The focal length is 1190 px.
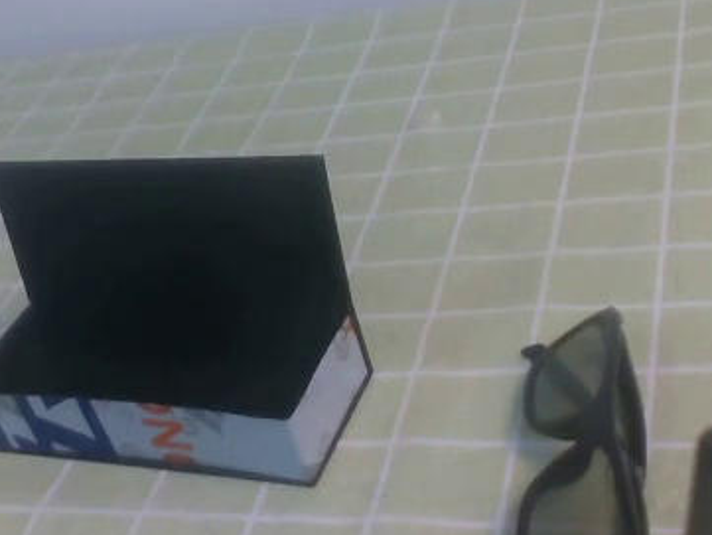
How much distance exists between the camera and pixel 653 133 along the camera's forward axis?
0.572m

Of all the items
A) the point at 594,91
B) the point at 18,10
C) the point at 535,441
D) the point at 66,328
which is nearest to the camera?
the point at 535,441

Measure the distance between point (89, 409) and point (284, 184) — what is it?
4.86 inches

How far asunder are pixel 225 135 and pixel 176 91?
86 millimetres

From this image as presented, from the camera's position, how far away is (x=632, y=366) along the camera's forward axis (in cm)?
43.7

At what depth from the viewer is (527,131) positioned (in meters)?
0.607

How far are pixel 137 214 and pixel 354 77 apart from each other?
269 millimetres

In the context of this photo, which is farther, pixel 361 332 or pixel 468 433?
pixel 361 332

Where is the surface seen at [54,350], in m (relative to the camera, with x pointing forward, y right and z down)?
(0.506, -0.128, 0.035)

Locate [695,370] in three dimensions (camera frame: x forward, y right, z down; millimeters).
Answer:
(442, 124, 38)

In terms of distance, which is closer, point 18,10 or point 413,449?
point 413,449

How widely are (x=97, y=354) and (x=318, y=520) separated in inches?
4.87

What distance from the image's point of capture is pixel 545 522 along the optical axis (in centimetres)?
40.0

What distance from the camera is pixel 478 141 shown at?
2.008ft

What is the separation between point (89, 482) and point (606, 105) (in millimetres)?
312

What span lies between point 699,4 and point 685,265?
0.225 m

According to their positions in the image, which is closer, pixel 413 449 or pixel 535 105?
pixel 413 449

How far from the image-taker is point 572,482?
1.345 feet

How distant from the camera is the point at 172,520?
18.05 inches

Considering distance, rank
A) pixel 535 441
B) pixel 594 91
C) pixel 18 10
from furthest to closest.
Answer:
1. pixel 18 10
2. pixel 594 91
3. pixel 535 441

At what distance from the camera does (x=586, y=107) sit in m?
0.608

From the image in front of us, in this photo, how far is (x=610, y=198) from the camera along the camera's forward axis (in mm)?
542

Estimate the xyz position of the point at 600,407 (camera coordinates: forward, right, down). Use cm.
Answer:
(40.5, 8.3, 4.7)
